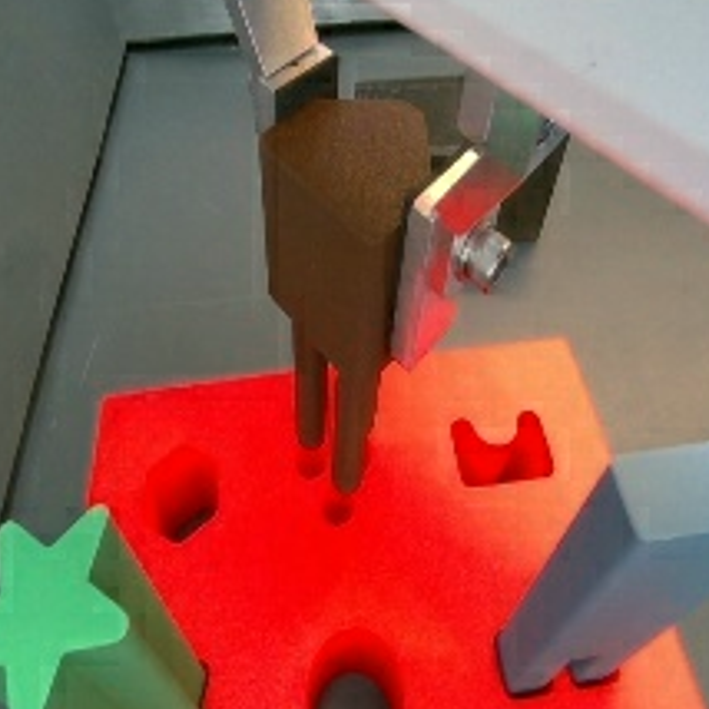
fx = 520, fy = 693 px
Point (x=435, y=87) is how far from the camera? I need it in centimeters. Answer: around 40.4 cm
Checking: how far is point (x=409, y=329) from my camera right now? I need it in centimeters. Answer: around 12.7 cm
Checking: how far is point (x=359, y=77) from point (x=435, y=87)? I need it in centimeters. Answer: around 9.3 cm
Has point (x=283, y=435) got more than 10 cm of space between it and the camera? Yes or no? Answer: yes
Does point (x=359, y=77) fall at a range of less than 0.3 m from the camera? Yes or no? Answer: no
